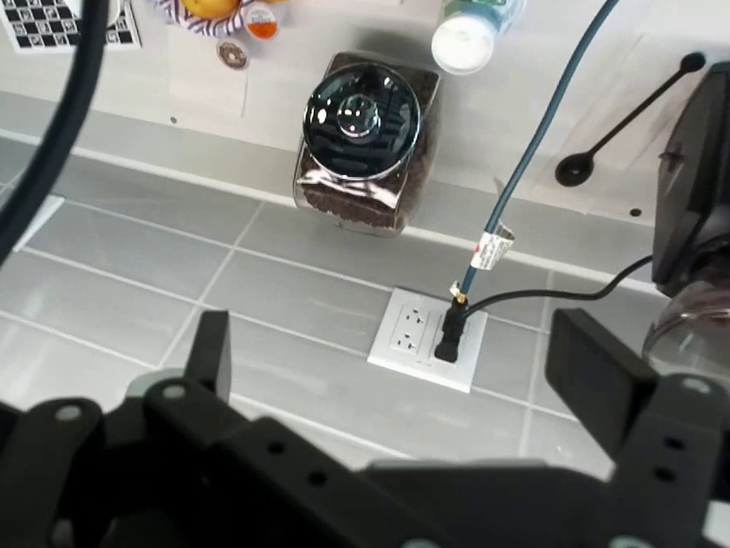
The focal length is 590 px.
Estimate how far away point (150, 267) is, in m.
0.820
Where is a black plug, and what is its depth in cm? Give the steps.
Position in the image: (447, 352)
Edge pixels: (444, 361), (457, 299)
Apparent span = √((457 - 444)² + (361 - 299)²) = 63 px
Actual span ≈ 7.1 cm
Distance from the camera = focal length · actual span / apparent span = 590 · 7.1 / 63 = 66.5 cm
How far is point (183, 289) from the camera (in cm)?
78.8
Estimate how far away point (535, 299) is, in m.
0.718
